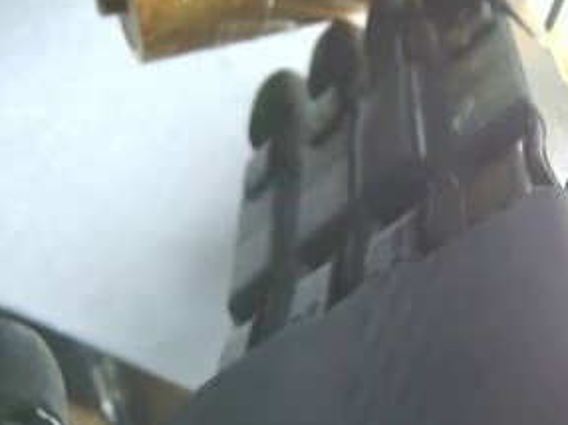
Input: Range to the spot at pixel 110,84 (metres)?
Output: Close to 0.299 m.
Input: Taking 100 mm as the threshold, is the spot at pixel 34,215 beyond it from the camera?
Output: yes
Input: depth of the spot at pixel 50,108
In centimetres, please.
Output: Roughly 29.6 cm from the viewpoint.
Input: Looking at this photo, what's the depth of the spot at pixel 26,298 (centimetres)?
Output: I'd say 42.0 cm.
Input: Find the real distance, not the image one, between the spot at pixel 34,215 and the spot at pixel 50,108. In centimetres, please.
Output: Looks like 8.2 cm.
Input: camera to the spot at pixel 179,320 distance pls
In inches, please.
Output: Looks like 21.5 in.
